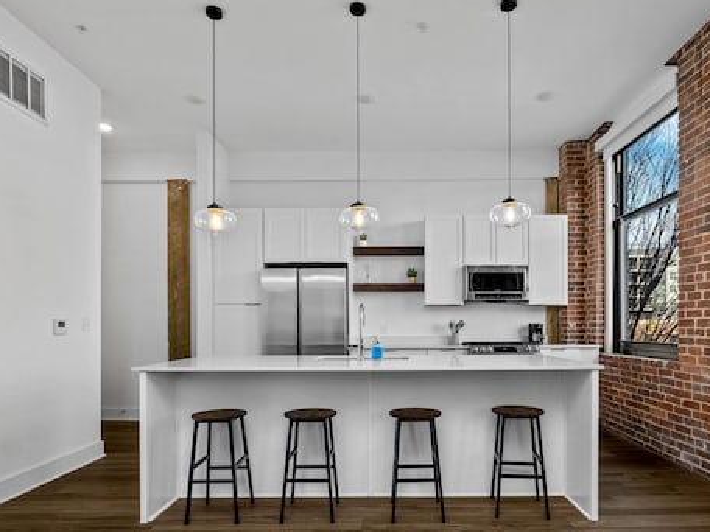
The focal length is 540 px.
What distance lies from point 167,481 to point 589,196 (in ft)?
16.4

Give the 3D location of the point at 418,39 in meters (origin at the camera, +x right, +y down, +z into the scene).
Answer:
(0.45, -1.59, 3.83)

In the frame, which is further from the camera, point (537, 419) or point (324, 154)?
point (324, 154)

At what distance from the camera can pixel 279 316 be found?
5.82m

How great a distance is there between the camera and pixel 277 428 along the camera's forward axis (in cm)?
346

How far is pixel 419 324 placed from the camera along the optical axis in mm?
6217

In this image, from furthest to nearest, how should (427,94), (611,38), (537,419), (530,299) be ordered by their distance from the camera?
(530,299) > (427,94) > (611,38) > (537,419)

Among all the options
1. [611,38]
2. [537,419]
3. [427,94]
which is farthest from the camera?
[427,94]

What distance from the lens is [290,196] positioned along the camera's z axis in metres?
6.48

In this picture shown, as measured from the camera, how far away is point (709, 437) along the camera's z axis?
3.40 metres

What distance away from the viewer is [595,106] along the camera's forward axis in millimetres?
4962

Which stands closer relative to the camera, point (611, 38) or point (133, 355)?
point (611, 38)

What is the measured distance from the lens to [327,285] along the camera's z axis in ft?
19.2

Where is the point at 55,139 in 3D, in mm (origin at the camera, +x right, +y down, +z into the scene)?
(-2192, -926, 4159)

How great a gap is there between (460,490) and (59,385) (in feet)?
9.73

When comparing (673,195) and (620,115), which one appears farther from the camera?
(620,115)

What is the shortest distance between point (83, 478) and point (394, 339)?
326cm

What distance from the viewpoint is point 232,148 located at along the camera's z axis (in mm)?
6411

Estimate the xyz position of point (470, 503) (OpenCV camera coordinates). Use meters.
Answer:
(0.72, 1.47, 3.20)

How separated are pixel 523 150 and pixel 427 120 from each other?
1.57 m

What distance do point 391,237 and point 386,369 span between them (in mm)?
3453

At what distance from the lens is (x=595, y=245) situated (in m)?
5.66

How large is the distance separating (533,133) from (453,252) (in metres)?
1.54
